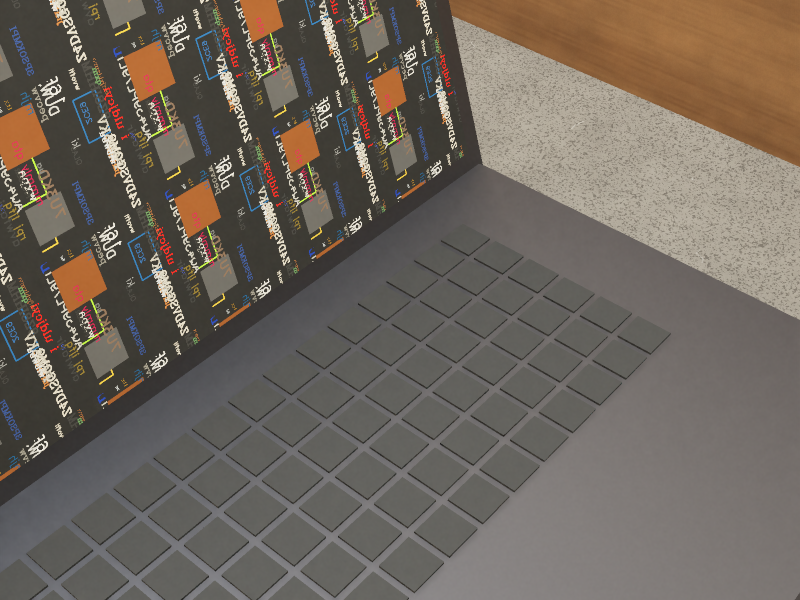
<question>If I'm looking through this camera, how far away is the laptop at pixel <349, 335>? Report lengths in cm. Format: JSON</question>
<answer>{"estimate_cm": 48.4}</answer>
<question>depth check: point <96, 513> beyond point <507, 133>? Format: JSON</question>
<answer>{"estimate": false}</answer>
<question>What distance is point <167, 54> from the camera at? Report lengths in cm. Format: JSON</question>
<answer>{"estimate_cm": 43.1}</answer>
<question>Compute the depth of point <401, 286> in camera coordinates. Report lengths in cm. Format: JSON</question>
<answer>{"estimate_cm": 50.7}</answer>
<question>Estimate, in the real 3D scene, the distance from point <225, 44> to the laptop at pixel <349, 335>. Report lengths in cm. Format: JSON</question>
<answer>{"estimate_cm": 12.7}</answer>
